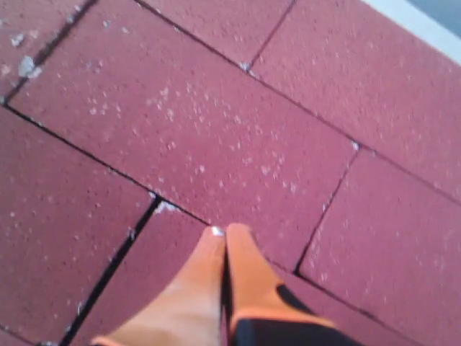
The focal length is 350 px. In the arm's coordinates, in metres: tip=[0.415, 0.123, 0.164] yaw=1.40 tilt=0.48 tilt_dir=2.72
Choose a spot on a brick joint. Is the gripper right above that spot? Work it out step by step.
Brick joint: at (181, 209)
Spot straight below the gripper: (200, 222)
Gap right in the picture ≈ -0.014 m
Gap up in the picture ≈ 0.009 m
Picture right, in the arm's axes = (cos(yaw), sin(yaw)) = (cos(1.40), sin(1.40)) = (0.170, 0.985)
Picture up, in the arm's axes = (-sin(yaw), cos(yaw)) = (-0.985, 0.170)
Move = gap right × picture right + gap up × picture up = -0.014 × (0.170, 0.985) + 0.009 × (-0.985, 0.170) = (-0.011, -0.012) m
New position = tip + move = (0.415, 0.123) + (-0.011, -0.012) = (0.404, 0.111) m
Length of the move = √((-0.011)² + (-0.012)²) = 0.016 m
Lined up (within 0.02 m)? 0.016 < 0.02, so yes
